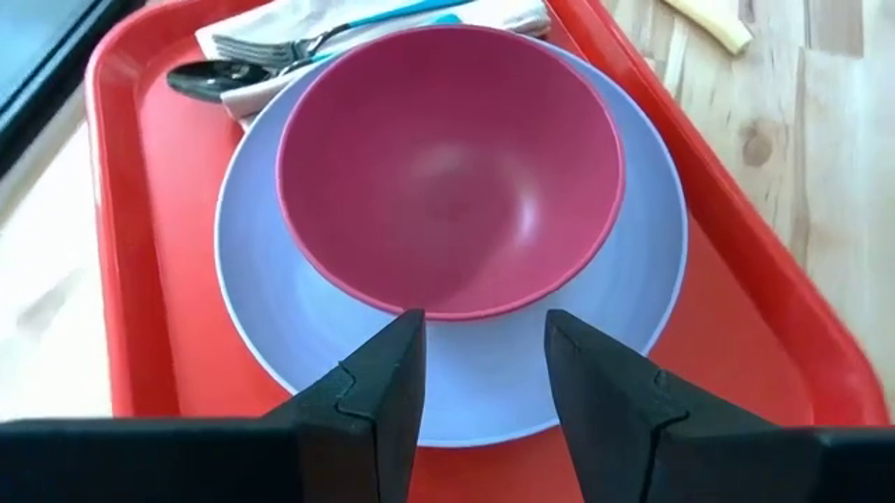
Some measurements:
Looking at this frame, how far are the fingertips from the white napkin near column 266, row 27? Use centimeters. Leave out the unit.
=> 32.9
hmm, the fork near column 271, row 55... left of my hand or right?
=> left
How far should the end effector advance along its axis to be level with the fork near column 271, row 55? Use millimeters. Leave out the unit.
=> 254
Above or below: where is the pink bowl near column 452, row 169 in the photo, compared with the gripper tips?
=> above
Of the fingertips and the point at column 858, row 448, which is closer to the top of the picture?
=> the fingertips
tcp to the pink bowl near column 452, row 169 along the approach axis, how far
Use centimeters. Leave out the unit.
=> 16.9
